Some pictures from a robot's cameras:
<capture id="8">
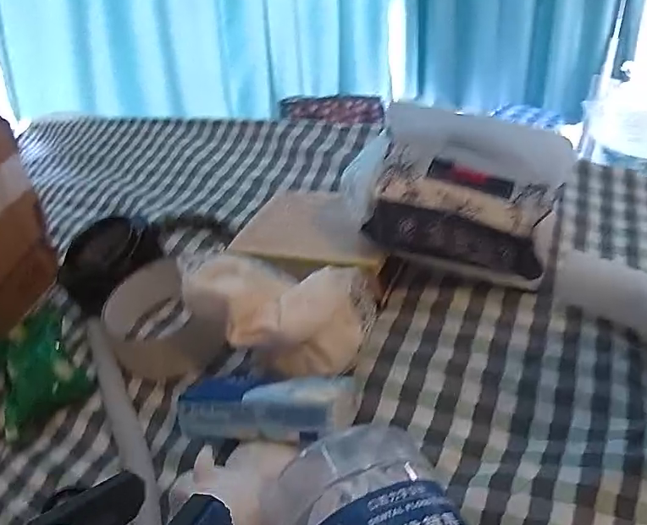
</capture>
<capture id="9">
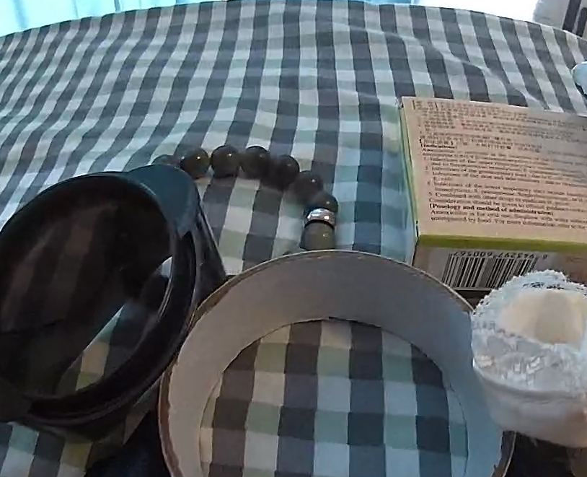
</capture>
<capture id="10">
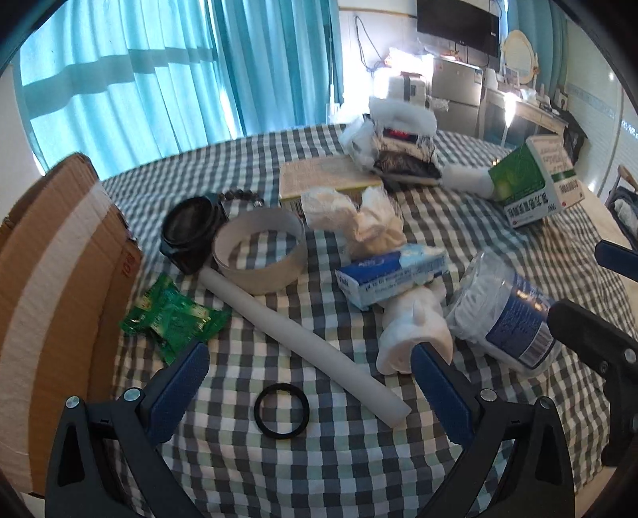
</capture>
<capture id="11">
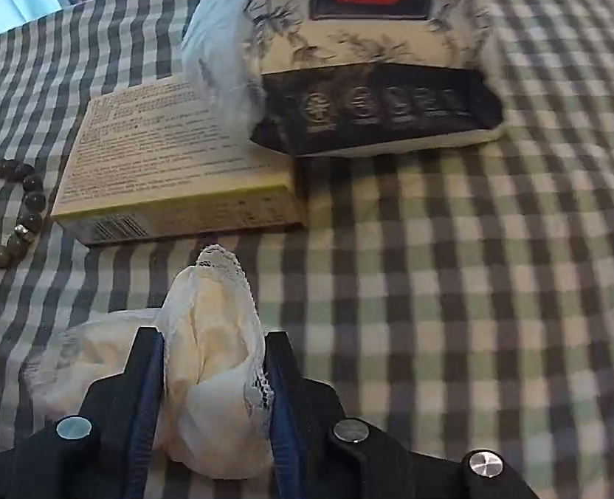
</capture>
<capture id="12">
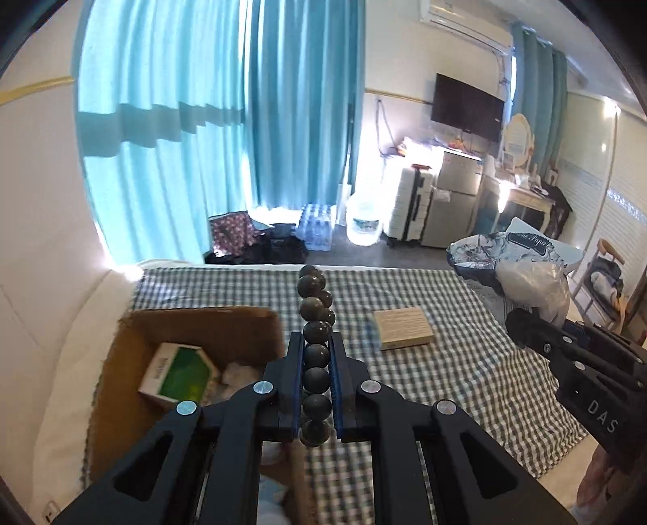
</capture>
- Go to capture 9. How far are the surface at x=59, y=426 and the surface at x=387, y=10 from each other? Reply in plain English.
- The distance of the surface at x=59, y=426 from the surface at x=387, y=10 is about 10.1 inches.
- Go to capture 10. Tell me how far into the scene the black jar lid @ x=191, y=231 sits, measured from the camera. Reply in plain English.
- Seen from the camera, the black jar lid @ x=191, y=231 lies at a depth of 7.7 inches.
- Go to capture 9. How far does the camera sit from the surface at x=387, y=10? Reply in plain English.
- Relative to the camera, the surface at x=387, y=10 sits at a depth of 9.3 inches.
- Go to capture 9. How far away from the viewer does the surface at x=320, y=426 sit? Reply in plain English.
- Seen from the camera, the surface at x=320, y=426 lies at a depth of 4.3 inches.
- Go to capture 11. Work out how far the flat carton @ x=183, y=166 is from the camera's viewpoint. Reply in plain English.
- As far as I can tell, the flat carton @ x=183, y=166 is 6.2 inches from the camera.
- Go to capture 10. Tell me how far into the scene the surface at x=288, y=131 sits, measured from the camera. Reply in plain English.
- The z-distance from the camera to the surface at x=288, y=131 is 13.2 inches.
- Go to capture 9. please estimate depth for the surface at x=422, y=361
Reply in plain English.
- The estimated depth of the surface at x=422, y=361 from the camera is 4.7 inches.
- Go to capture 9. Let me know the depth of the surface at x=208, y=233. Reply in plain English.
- The surface at x=208, y=233 is at a depth of 4.2 inches.
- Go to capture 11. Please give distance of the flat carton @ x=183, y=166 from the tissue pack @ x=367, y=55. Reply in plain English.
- Measured in 3D, the distance from the flat carton @ x=183, y=166 to the tissue pack @ x=367, y=55 is 3.0 inches.
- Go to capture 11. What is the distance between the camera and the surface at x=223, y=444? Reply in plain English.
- The estimated depth of the surface at x=223, y=444 from the camera is 4.2 inches.
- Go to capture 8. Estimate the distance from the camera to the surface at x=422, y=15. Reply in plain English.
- The camera sees the surface at x=422, y=15 at a depth of 74.5 inches.
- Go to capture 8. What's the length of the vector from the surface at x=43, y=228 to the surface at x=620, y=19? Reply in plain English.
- From the surface at x=43, y=228 to the surface at x=620, y=19 it is 72.9 inches.
